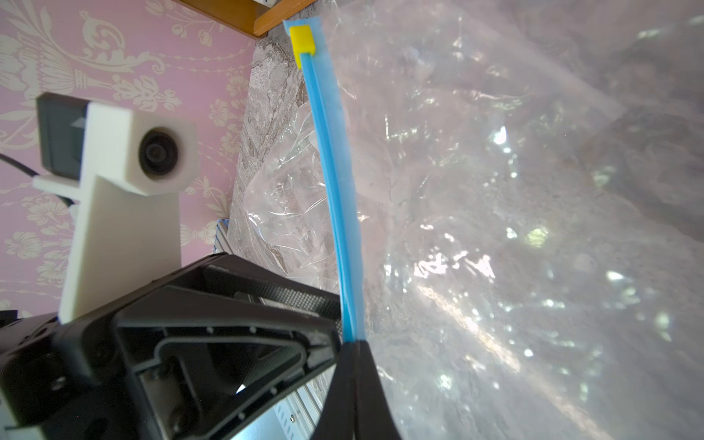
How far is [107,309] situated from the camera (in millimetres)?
93

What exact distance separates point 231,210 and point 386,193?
431 mm

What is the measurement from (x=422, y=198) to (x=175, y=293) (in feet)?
0.607

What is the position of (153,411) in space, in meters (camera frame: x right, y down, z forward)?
(-0.074, 0.068, 0.092)

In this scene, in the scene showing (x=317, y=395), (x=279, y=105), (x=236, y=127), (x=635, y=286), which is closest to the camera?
(x=635, y=286)

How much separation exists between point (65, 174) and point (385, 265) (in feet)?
0.727

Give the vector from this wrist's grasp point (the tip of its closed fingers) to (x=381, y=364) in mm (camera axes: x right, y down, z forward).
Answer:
(30, 94, 163)

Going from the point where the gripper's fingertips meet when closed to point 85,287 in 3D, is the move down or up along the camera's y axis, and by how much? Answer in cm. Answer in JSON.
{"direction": "up", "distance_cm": 2.5}

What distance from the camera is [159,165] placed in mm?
106

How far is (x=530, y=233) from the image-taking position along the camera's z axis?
6.48 inches

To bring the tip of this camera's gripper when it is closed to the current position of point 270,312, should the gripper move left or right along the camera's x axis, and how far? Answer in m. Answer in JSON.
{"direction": "left", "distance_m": 0.033}

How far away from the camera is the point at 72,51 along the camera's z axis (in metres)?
0.367

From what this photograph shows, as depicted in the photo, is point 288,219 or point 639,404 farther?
point 288,219

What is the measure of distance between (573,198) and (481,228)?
0.180 feet

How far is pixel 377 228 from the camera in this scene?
0.842 ft

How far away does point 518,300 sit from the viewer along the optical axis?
0.558 ft

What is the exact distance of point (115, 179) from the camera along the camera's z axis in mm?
94

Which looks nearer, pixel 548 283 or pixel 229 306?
pixel 229 306

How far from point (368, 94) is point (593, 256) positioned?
0.221 meters

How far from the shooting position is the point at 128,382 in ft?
0.302

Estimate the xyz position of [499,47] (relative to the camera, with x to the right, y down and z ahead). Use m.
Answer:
(0.104, -0.111, 0.174)

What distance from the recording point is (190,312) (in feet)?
0.308

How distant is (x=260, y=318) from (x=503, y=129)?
18.7 centimetres

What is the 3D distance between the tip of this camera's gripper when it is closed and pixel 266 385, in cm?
3.8

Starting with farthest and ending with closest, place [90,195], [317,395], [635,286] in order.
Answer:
[317,395]
[635,286]
[90,195]

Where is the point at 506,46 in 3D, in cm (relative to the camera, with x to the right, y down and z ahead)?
(10.7, -11.0, 17.1)
